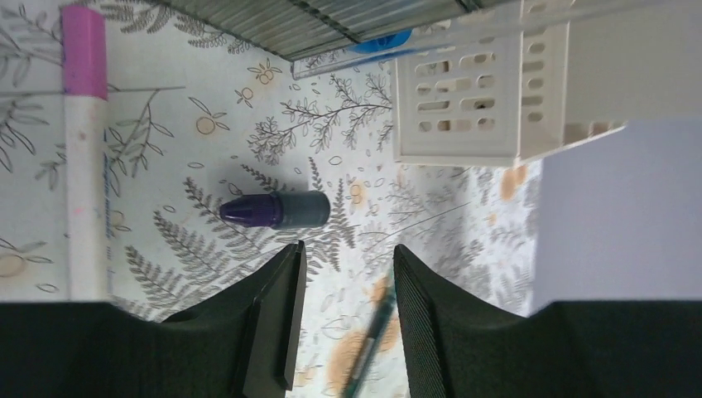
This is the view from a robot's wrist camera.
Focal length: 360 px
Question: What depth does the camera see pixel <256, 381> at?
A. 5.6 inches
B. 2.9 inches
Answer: B

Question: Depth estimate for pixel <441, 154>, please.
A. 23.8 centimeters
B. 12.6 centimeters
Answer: A

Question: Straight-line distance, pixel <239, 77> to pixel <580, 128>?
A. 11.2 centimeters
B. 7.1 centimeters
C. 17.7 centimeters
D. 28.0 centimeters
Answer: D

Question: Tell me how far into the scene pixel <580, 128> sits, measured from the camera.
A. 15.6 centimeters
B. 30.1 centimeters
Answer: B

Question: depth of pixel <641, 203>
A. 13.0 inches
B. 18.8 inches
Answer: B

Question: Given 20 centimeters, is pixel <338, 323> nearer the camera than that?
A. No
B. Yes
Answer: A

